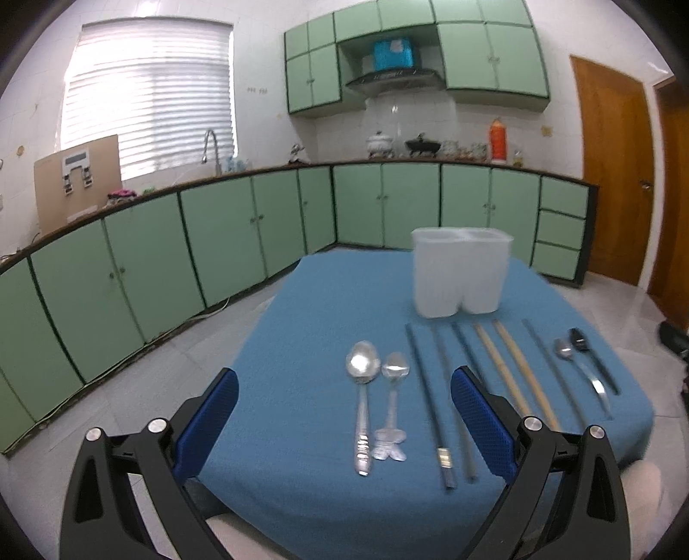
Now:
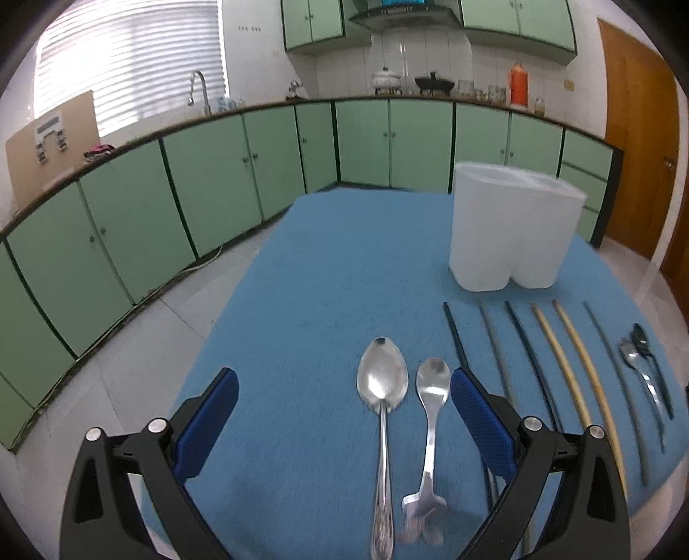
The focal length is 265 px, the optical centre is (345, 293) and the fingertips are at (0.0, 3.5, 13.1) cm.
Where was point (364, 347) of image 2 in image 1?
[351, 350]
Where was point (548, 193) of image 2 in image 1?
[477, 243]
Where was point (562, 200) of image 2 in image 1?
[491, 246]
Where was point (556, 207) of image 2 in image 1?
[487, 252]
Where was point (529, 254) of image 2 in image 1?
[471, 288]
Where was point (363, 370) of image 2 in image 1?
[350, 359]
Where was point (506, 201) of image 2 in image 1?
[445, 254]
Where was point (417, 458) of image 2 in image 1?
[385, 407]
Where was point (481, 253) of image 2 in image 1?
[432, 290]
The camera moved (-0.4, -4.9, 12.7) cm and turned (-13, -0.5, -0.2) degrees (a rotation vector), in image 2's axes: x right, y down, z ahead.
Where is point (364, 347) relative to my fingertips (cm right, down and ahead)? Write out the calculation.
In image 1: (351, 350)
Lens distortion: small
With the camera's turn undone = (351, 350) rotated by (13, 0.5, 0.2) degrees = (353, 289)
Parallax in y = 289 - 347 = -58 px
Pixels from centre = 289 - 293 = -4 px
Depth = (focal length · move down - pixels from centre · move ahead) / parallax = (265 · (-4.9) - (-4) · 12.7) / (-58) = (-1298.5 - (-50.8)) / (-58) = -1247.7 / (-58) = 21.5 cm
Right of the camera = (x - centre x) · depth / focal length = (364 - 345) · 21.5 / 265 = 1.5 cm
Down from the camera = (y - centre y) · depth / focal length = (347 - 293) · 21.5 / 265 = 4.4 cm
Offset = (right, down, depth) - fingertips = (1.5, 4.4, 21.5) - (0.0, 3.5, 13.1) = (1.5, 0.9, 8.4) cm
Between the fingers? no
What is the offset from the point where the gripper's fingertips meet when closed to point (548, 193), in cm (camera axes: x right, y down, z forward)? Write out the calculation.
In image 1: (477, 243)
Lens distortion: too large to triangulate
Estimated depth ≈ 18.3 cm
Right of the camera ≈ 19.3 cm
Down from the camera ≈ -9.5 cm
Offset = (right, down, depth) - fingertips = (19.3, -9.5, 18.3) - (0.0, 3.5, 13.1) = (19.3, -13.0, 5.2) cm
Between the fingers? no
